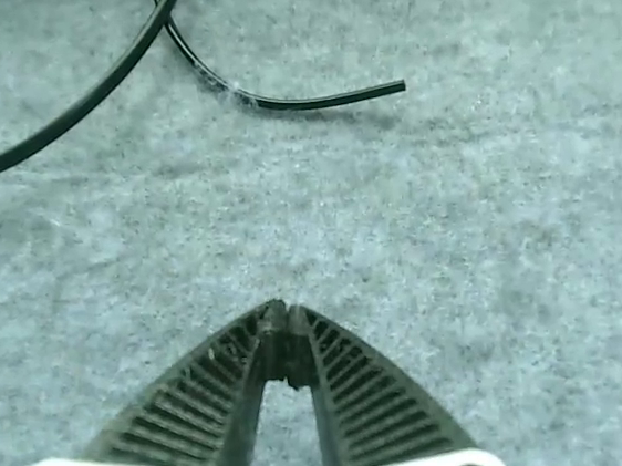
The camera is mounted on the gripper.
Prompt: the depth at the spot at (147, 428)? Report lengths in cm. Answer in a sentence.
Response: The spot at (147, 428) has a depth from the camera of 8.3 centimetres.

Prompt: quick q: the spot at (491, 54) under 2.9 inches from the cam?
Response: no

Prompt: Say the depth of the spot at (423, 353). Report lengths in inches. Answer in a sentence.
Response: In camera coordinates, the spot at (423, 353) has a depth of 5.7 inches.

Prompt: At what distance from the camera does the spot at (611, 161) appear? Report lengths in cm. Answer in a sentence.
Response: The distance from the camera to the spot at (611, 161) is 16.4 centimetres.

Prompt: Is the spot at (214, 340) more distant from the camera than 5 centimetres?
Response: yes

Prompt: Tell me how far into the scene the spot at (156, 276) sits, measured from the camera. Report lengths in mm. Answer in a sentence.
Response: The spot at (156, 276) sits 158 millimetres from the camera.

